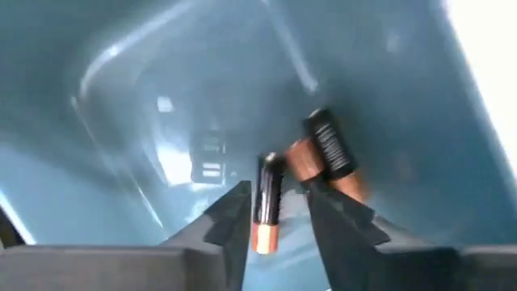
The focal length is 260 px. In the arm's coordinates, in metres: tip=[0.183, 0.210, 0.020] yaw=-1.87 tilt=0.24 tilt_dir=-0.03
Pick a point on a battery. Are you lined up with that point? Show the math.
Battery: at (266, 203)
Where the gripper would land: (283, 181)
Offset right in the image ≈ -0.008 m
Offset up in the image ≈ -0.010 m
Image right, in the arm's axes = (cos(yaw), sin(yaw)) = (cos(-1.87), sin(-1.87)) = (-0.295, -0.956)
Image up, in the arm's axes = (-sin(yaw), cos(yaw)) = (0.956, -0.295)
Move = offset right × image right + offset up × image up = -0.008 × (-0.295, -0.956) + (-0.010) × (0.956, -0.295) = (-0.007, 0.011) m
New position = tip + move = (0.183, 0.210) + (-0.007, 0.011) = (0.176, 0.221) m
Distance to move = √((-0.007)² + 0.011²) = 0.013 m
Lined up (within 0.02 m)? 0.013 < 0.02, so yes
